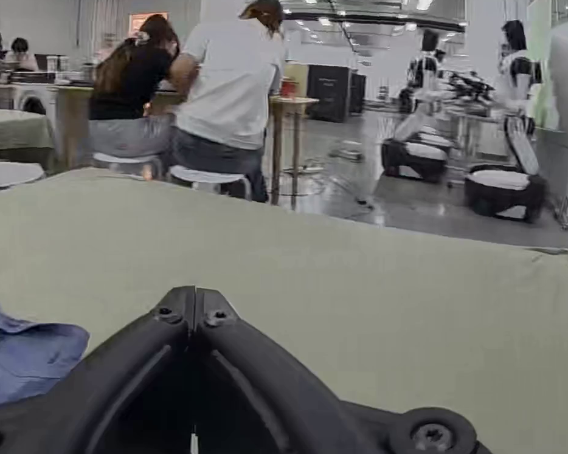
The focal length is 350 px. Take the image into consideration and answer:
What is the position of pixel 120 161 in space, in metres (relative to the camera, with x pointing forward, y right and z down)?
(1.353, -0.703, -0.263)

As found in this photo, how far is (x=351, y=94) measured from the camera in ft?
23.026

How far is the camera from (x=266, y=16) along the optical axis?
1.289 meters

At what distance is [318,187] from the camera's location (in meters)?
2.918

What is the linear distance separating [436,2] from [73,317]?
7.798 meters

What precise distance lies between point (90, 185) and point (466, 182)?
2.725 m

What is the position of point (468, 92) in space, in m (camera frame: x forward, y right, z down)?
(2.604, 1.642, -1.017)

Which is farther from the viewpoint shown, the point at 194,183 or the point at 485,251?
the point at 194,183

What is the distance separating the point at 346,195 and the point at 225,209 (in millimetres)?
1970

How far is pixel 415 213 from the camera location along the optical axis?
253.2cm

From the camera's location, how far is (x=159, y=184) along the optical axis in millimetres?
1048

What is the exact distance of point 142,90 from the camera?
4.264ft

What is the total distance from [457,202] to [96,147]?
278.4 centimetres

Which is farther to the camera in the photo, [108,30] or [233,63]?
[108,30]

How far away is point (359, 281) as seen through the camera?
66.7cm

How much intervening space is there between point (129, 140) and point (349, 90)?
6.521m

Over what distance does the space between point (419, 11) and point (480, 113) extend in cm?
472.8

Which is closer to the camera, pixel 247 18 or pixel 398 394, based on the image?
pixel 398 394

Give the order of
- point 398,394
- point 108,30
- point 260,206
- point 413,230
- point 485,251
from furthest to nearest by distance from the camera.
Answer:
point 108,30
point 413,230
point 260,206
point 485,251
point 398,394

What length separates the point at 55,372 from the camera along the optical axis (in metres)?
0.322

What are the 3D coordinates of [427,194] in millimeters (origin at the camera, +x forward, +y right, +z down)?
(2998, 1300, -233)

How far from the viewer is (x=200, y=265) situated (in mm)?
645

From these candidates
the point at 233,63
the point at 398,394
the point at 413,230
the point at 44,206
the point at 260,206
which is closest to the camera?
the point at 398,394
